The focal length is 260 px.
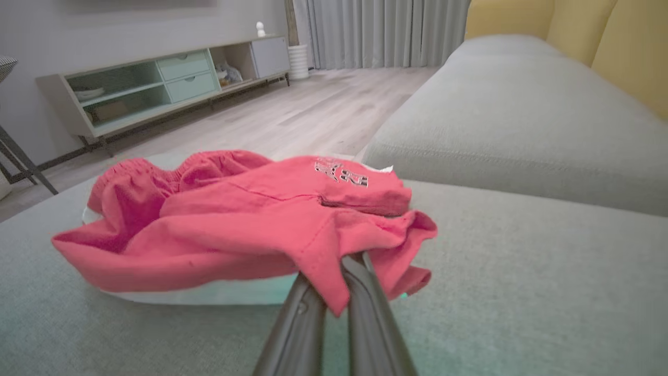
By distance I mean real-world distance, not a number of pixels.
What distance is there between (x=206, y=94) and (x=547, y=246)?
92.90 inches

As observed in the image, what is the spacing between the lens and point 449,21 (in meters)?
2.730

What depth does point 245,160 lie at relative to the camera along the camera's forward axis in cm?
25.9

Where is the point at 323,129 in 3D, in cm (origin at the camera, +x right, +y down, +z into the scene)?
(-6.6, -48.9, 157.9)

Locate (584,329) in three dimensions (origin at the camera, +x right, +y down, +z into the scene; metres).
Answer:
(0.138, 0.067, 0.136)

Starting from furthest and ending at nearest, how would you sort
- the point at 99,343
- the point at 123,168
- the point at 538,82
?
the point at 538,82, the point at 123,168, the point at 99,343

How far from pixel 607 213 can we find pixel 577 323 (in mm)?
164

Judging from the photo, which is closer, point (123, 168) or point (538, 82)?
point (123, 168)

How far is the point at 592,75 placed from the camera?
72.5 cm

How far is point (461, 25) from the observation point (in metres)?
2.703

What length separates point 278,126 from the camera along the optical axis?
172.0 centimetres

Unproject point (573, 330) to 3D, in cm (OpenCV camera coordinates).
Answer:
(13.2, 6.7, 13.6)

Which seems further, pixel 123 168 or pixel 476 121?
pixel 476 121

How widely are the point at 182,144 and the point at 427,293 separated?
1851 mm

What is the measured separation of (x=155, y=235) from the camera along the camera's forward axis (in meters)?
0.147

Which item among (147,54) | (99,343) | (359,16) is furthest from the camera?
(359,16)

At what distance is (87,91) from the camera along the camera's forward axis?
148.1cm

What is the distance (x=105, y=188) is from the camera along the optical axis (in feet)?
0.583

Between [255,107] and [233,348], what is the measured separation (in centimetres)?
233.7

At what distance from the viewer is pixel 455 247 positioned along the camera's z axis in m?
0.197

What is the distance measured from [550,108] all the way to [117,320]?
2.310ft

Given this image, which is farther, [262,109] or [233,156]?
[262,109]

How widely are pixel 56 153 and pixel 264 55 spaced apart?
178.5 centimetres
